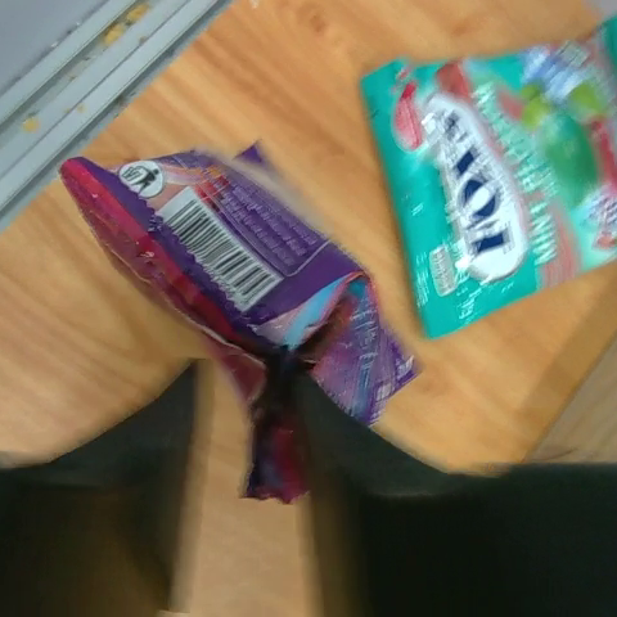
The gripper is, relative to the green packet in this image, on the left.
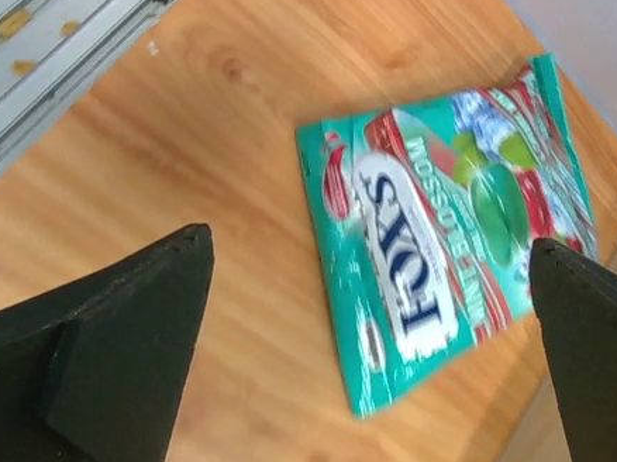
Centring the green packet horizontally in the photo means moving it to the left.
